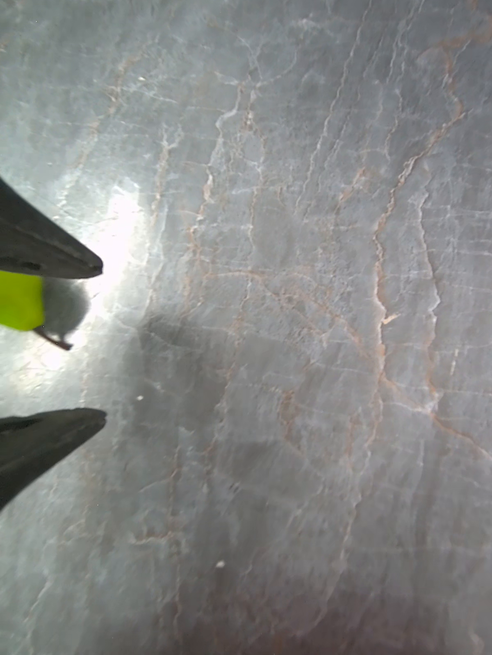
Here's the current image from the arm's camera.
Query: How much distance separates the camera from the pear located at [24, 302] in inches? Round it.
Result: 5
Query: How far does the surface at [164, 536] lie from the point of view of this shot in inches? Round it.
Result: 4
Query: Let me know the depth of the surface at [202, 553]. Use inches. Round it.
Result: 4
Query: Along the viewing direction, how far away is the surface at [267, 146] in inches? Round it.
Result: 5
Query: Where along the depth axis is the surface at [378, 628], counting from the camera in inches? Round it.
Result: 4
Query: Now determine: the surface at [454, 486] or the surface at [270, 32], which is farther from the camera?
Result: surface at [270, 32]
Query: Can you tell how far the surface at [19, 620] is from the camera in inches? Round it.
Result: 4
